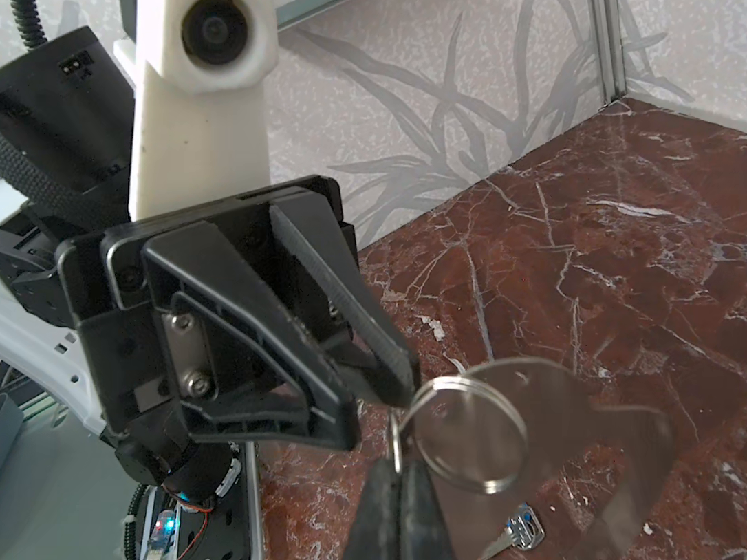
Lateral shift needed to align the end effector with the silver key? right by 4.0 inches
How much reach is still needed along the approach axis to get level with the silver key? approx. 5.8 inches
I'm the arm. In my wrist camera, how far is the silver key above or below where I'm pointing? down by 10.7 inches
